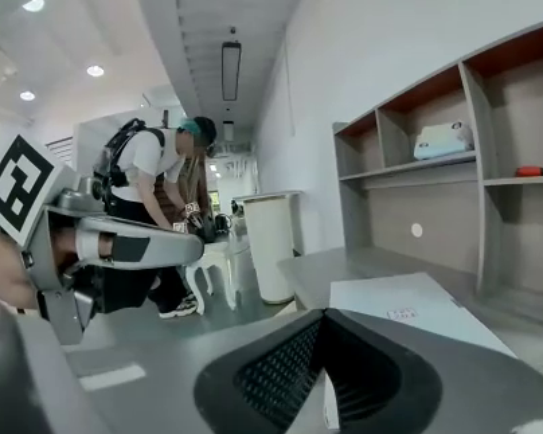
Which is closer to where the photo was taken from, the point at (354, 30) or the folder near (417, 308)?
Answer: the folder near (417, 308)
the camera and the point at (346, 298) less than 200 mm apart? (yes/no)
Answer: no
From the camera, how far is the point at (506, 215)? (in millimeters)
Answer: approximately 278 mm
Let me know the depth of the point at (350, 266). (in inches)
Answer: approximately 27.4 in
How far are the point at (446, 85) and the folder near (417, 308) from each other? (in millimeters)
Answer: approximately 550 mm
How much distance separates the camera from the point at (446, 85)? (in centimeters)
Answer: approximately 33.8 cm
